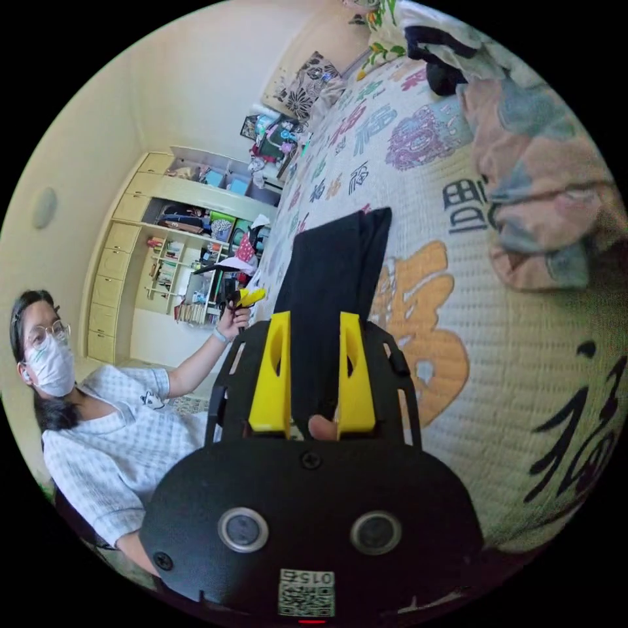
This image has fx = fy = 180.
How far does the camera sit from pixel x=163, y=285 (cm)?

Its depth is about 228.4 centimetres.

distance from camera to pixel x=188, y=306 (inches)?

Looks like 85.1 inches.

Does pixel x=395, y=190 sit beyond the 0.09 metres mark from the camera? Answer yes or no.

yes

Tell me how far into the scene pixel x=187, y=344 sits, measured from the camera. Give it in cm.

Pixel x=187, y=344 sits about 255.2 centimetres away.

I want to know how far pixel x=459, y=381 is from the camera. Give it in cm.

9.7 centimetres from the camera.

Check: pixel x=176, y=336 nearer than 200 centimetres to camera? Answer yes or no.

no

